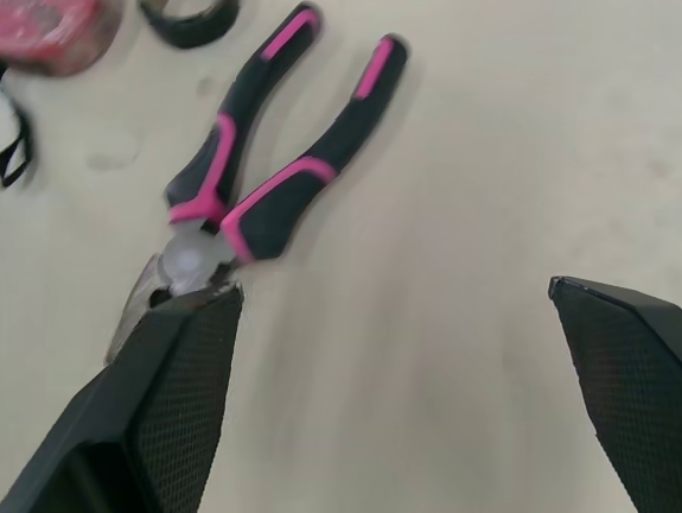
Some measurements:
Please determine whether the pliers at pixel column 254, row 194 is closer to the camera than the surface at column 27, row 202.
Yes
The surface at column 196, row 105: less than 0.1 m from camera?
No
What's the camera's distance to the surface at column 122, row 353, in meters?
0.067 m
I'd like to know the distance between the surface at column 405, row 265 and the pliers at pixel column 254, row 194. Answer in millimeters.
57 mm
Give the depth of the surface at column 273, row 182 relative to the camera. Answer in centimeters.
16.0 cm
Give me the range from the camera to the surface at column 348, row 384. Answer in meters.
0.148 m
